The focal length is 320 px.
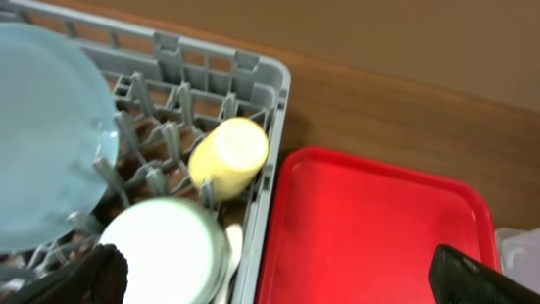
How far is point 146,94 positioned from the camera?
0.375 m

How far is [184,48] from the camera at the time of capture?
37.7cm

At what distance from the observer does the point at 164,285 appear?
0.855ft

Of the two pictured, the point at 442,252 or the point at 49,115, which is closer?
the point at 442,252

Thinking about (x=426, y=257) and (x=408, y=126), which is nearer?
(x=426, y=257)

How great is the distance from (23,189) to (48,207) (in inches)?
1.10

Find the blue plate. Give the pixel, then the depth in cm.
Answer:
[24, 132], 28.0 cm

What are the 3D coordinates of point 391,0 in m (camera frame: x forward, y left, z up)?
(0.410, -0.160, 0.199)

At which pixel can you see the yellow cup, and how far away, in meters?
(229, 156), 0.306 meters

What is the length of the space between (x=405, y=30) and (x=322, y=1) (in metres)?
0.127

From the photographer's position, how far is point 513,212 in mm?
450

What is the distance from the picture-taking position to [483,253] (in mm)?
411

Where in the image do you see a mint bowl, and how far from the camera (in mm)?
(161, 260), 268 mm

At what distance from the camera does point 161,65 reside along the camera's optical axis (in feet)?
1.337

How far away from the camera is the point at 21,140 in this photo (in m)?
0.278

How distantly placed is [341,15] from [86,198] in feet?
1.287

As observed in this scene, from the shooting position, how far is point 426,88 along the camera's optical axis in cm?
52.7

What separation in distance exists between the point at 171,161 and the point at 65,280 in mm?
324

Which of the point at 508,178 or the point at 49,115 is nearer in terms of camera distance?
the point at 49,115

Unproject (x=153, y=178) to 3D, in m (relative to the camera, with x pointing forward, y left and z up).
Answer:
(0.308, 0.112, -0.026)
